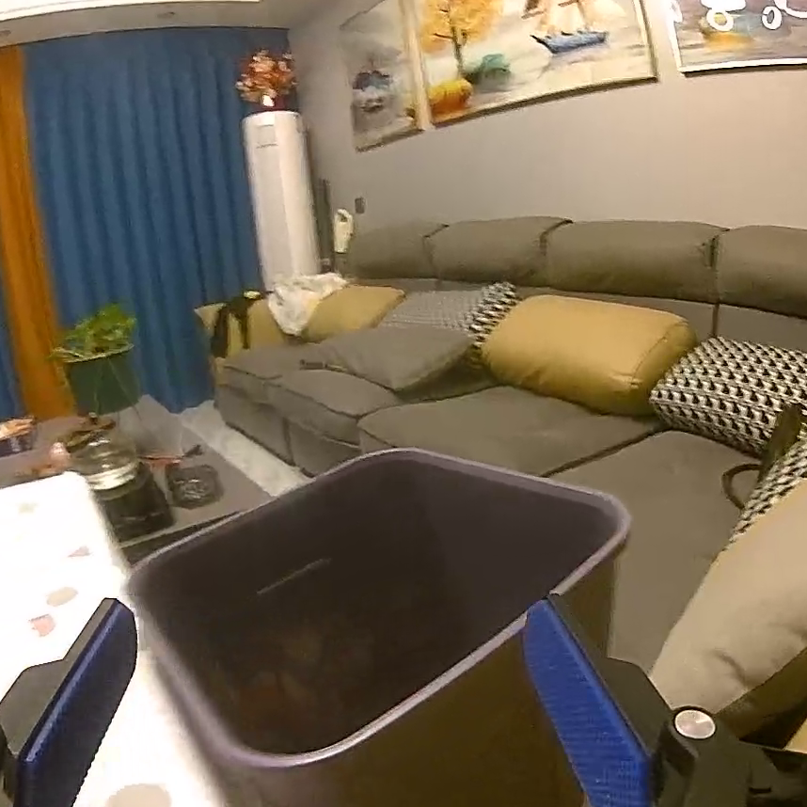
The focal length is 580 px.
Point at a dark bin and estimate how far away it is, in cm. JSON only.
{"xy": [333, 640], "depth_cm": 44.1}
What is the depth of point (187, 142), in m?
3.101
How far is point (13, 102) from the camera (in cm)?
252.6
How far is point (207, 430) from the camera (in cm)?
304.1
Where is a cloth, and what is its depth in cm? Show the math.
Pixel: (292, 300)
Opposite edges: (276, 322), (319, 274)
Size in pixels = √((319 - 276)² + (322 - 274)²) = 64 px
Real size ≈ 32.0 cm
Depth = focal length · real size / size in pixels = 580 · 32.0 / 64 = 290.0 cm
